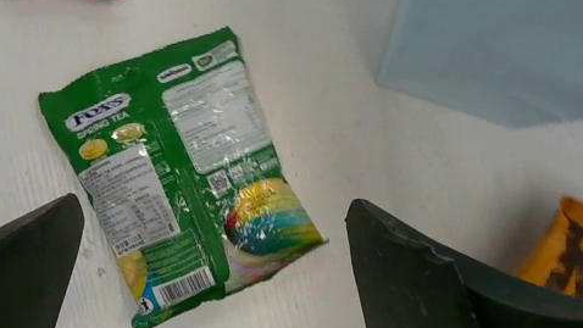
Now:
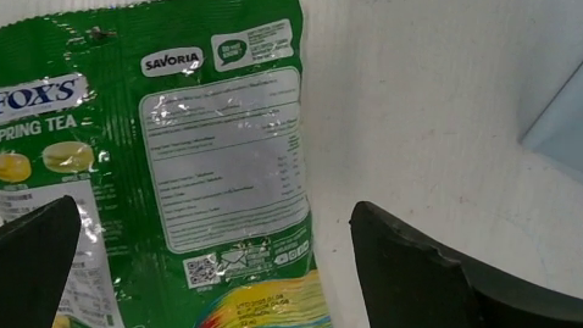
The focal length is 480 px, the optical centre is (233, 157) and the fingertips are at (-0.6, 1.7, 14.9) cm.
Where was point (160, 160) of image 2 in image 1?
[181, 121]
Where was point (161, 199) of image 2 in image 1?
[186, 142]
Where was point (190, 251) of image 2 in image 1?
[210, 170]
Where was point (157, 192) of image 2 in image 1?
[183, 139]
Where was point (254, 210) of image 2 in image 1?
[239, 139]
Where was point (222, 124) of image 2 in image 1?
[209, 95]
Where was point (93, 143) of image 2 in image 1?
[141, 121]
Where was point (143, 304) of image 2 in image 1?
[189, 211]
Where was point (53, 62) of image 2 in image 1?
[106, 90]
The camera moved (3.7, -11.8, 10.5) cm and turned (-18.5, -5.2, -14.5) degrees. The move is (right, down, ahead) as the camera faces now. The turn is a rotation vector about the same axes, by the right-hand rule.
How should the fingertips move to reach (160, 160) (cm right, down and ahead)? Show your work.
Same point in image 1: (181, 121)
Lens distortion: small
Corrected for the turn = (181, 121) rotated by (18.5, 5.2, 14.5) degrees = (254, -50)
Shift in y = -50 - 160 = -210 px
Pixels from centre = -50 - 157 = -207 px
Depth = (focal length * move down - pixels from centre * move ahead) / shift = (480 * (-11.8) - (-207) * 10.5) / (-210) = (-5664 - (-2173.5)) / (-210) = -3490.5 / (-210) = 16.6 cm
Right of the camera = (x - centre x) * depth / focal length = (160 - 233) * 16.6 / 480 = -2.5 cm
Down from the camera = (y - centre y) * depth / focal length = (160 - 157) * 16.6 / 480 = 0.1 cm
From the fingertips = (right, down, depth) - fingertips = (-2.5, 0.1, 16.6) - (-0.6, 1.7, 14.9) = (-1.9, -1.6, 1.7) cm
Between the fingers? no
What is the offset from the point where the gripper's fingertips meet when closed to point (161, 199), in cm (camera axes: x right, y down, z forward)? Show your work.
Same point in image 1: (186, 142)
Lens distortion: small
Corrected for the turn = (186, 142) rotated by (18.5, 5.2, 14.5) degrees = (254, -25)
Shift in y = -25 - 199 = -224 px
Pixels from centre = -25 - 157 = -182 px
Depth = (focal length * move down - pixels from centre * move ahead) / shift = (480 * (-11.8) - (-182) * 10.5) / (-224) = (-5664 - (-1911)) / (-224) = -3753 / (-224) = 16.8 cm
Right of the camera = (x - centre x) * depth / focal length = (161 - 233) * 16.8 / 480 = -2.5 cm
Down from the camera = (y - centre y) * depth / focal length = (199 - 157) * 16.8 / 480 = 1.5 cm
From the fingertips = (right, down, depth) - fingertips = (-2.5, 1.5, 16.8) - (-0.6, 1.7, 14.9) = (-1.9, -0.2, 1.9) cm
Between the fingers? maybe
